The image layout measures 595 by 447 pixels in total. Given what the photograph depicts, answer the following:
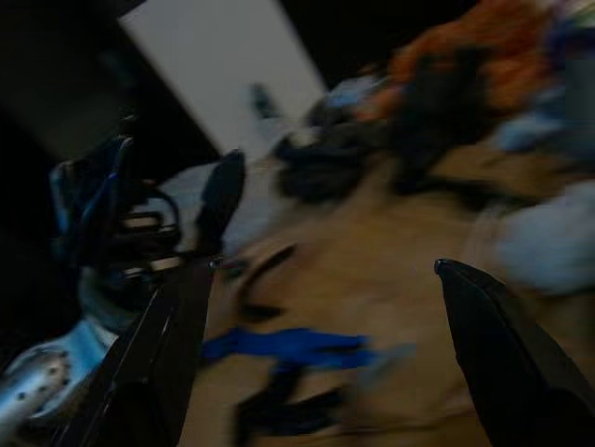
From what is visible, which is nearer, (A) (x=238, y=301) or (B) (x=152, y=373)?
(B) (x=152, y=373)

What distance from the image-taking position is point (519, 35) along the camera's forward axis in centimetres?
34.6

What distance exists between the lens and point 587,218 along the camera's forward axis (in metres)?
0.18

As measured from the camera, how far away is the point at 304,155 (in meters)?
0.42

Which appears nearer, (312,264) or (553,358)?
(553,358)

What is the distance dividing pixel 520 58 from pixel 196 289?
1.236 ft

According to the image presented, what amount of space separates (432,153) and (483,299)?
27.6cm

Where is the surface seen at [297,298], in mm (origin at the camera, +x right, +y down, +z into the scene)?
(-1, 67, 314)

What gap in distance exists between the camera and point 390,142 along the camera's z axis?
1.220 ft

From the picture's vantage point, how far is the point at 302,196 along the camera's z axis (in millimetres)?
407

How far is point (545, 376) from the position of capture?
6.5 centimetres

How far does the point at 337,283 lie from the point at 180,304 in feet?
0.77

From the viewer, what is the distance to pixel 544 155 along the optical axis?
276mm

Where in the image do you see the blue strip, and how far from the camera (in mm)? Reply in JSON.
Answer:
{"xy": [288, 344], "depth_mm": 273}

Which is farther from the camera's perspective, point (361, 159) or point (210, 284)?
point (361, 159)

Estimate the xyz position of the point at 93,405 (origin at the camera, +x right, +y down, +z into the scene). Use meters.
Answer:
(-0.035, 0.032, 0.063)

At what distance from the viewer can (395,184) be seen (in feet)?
1.18
